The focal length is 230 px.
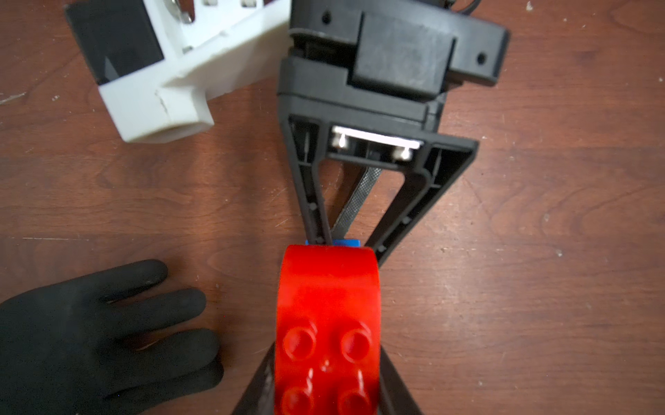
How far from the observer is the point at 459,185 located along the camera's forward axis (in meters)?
0.171

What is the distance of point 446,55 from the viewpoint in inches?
2.93

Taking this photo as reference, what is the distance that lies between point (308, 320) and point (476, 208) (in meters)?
0.153

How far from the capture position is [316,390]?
7.0cm

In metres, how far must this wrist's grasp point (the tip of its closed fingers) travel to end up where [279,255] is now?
0.089

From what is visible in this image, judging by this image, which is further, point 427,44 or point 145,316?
point 145,316

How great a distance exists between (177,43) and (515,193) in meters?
0.216

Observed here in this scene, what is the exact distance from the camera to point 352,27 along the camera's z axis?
73 mm

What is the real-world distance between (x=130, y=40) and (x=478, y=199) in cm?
21.1

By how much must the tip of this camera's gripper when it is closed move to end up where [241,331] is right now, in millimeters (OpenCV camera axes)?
(-64, 33, 78)

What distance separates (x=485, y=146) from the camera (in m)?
0.171

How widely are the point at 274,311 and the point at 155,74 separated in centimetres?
14.8

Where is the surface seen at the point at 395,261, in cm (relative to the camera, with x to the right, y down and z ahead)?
(5.0, 3.4, 17.1)

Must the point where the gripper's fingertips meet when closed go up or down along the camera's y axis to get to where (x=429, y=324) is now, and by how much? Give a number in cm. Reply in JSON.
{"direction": "down", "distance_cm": 2.6}

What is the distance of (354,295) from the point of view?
7.7cm

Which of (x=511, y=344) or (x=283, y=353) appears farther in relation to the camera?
(x=511, y=344)

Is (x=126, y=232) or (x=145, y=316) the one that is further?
(x=126, y=232)

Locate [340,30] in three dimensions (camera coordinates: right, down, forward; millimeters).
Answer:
(4, -53, 72)

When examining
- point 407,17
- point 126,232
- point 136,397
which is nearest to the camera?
point 407,17

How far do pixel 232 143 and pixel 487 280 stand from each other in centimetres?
21.2

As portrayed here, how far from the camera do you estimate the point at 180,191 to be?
0.180 m

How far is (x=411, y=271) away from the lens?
0.170 meters

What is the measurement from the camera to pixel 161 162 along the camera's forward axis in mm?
181

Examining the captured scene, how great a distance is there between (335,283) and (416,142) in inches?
2.17

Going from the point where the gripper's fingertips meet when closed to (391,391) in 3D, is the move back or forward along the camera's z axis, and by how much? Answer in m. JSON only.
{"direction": "back", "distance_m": 0.029}

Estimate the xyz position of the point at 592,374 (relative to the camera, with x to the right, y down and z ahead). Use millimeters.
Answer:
(187, 107, 164)

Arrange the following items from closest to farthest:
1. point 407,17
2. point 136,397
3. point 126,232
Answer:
point 407,17 → point 136,397 → point 126,232
